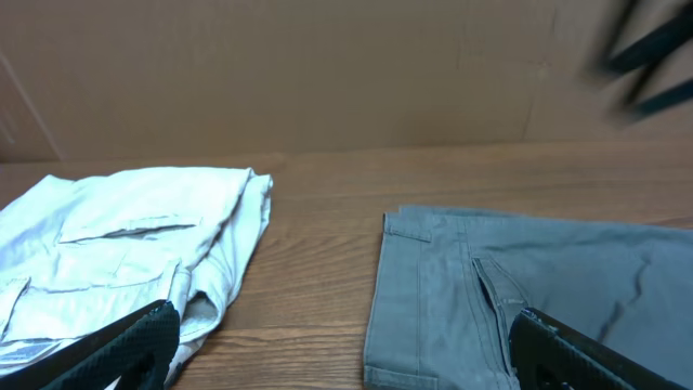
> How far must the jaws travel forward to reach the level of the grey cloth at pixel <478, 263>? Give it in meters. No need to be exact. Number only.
0.21
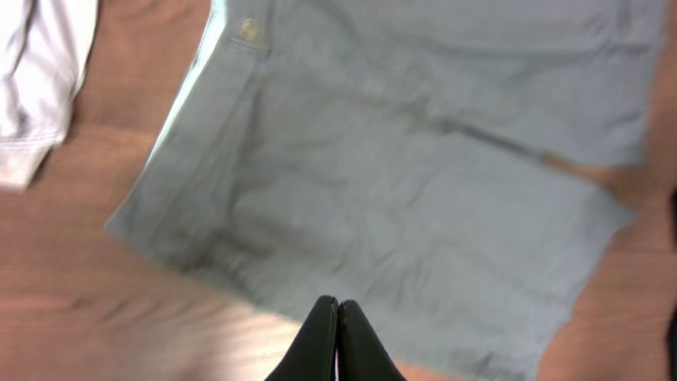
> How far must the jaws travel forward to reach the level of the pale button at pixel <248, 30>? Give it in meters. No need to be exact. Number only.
0.29
